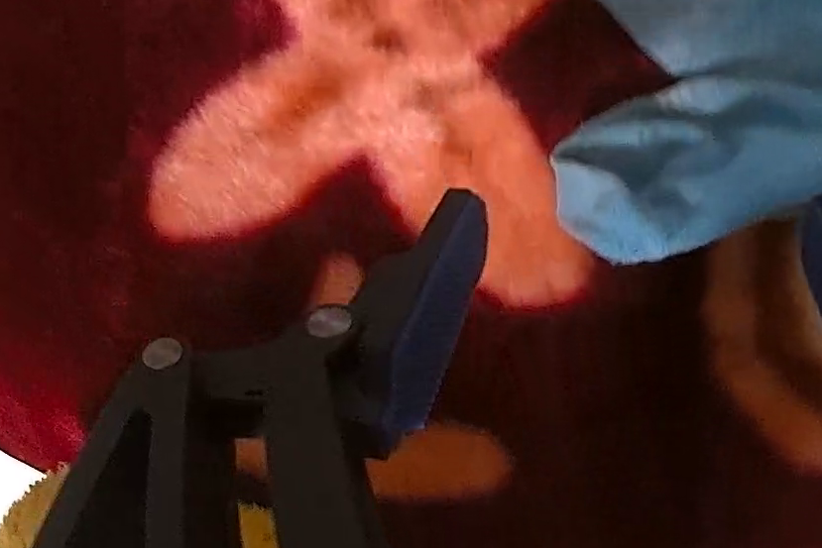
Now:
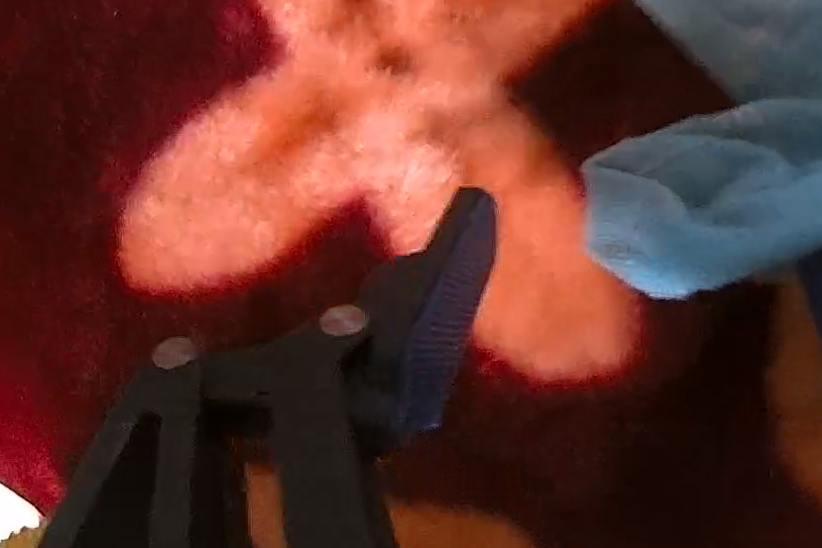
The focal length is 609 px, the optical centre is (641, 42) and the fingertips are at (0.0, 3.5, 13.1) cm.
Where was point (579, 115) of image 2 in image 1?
[543, 85]
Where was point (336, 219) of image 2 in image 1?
[340, 173]
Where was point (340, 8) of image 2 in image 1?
out of view
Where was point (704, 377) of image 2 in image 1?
[649, 304]
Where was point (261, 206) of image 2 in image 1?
[275, 165]
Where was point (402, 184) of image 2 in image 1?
[396, 143]
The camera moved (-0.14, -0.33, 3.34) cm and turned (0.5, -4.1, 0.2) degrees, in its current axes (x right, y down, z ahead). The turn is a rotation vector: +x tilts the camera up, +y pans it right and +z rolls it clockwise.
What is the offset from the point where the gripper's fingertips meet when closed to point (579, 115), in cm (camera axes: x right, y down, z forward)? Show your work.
In image 1: (543, 85)
Lens distortion: small
Without the rotation = (543, 85) rotated by (-0.5, 4.1, -0.2) degrees = (587, 90)
Shift in y = 90 - 115 = -25 px
Pixels from centre = 90 - 42 = 48 px
Depth = (focal length * move down - pixels from centre * move ahead) / shift = (609 * (-0.33) - 48 * 3.34) / (-25) = (-200.97 - 160.32) / (-25) = -361.29 / (-25) = 14.5 cm
Right of the camera = (x - centre x) * depth / focal length = (579 - 641) * 14.5 / 609 = -1.5 cm
Down from the camera = (y - centre y) * depth / focal length = (115 - 42) * 14.5 / 609 = 1.7 cm
From the fingertips = (right, down, depth) - fingertips = (-1.5, 1.7, 14.5) - (0.0, 3.5, 13.1) = (-1.5, -1.8, 1.4) cm
If I closed now, would that point be between the fingertips? no
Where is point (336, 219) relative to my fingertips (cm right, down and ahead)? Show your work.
In image 1: (340, 173)
Lens distortion: large, but it has little effect on this depth
Without the rotation = (340, 173) rotated by (-0.5, 4.1, -0.2) degrees = (392, 175)
Shift in x = 392 - 336 = 56 px
Pixels from centre = 392 - 641 = -249 px
Depth = (focal length * move right - pixels from centre * move ahead) / shift = (609 * (-0.14) - (-249) * 3.34) / 56 = (-85.26 - (-831.66)) / 56 = 746.4 / 56 = 13.3 cm
Right of the camera ~ -7.6 cm
Down from the camera ~ 4.4 cm
From the fingertips = (right, down, depth) - fingertips = (-7.6, 4.4, 13.3) - (0.0, 3.5, 13.1) = (-7.6, 0.9, 0.2) cm
If I closed now, would that point be between the fingertips? no
